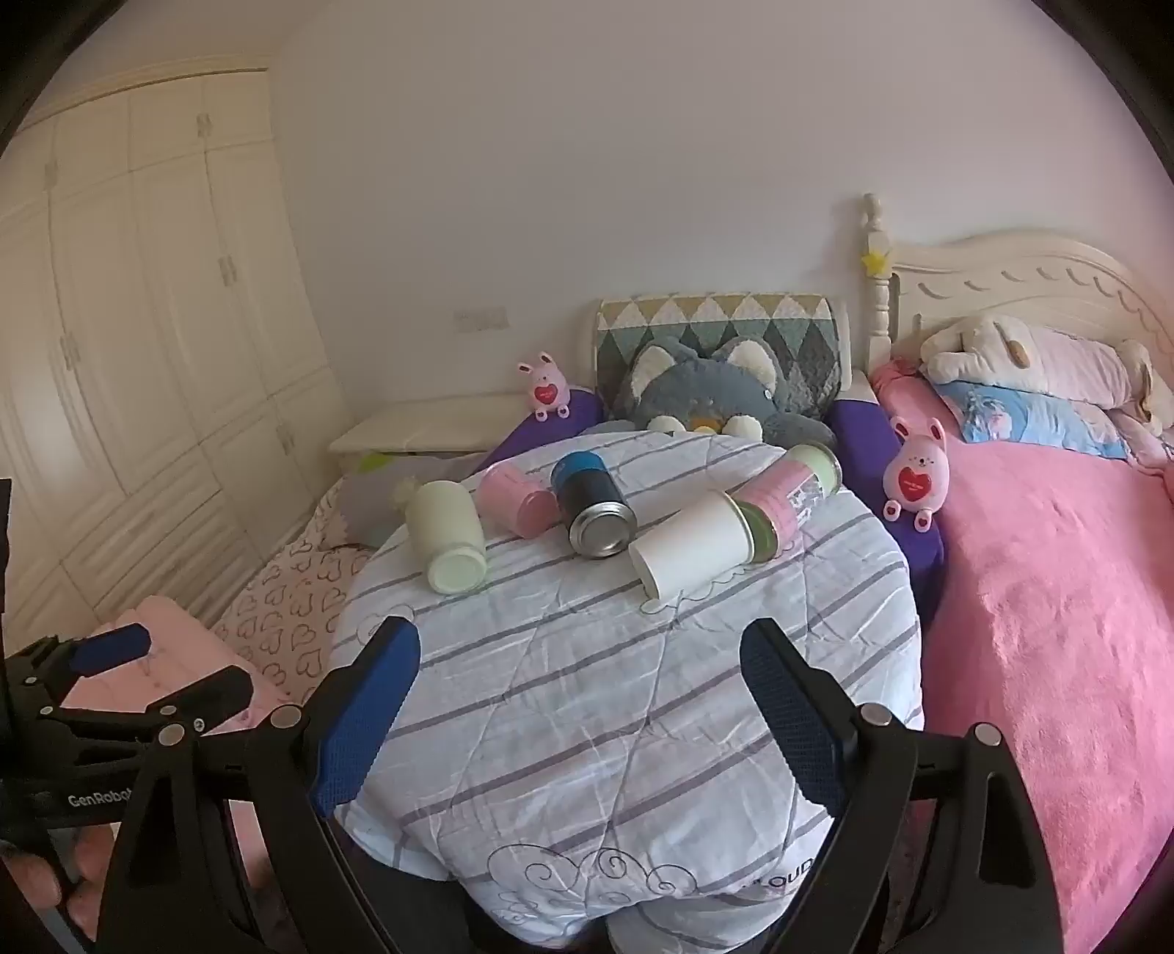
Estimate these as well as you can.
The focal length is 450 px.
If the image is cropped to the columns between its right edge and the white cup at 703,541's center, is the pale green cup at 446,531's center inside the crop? no
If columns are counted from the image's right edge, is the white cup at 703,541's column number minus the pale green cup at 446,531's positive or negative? negative
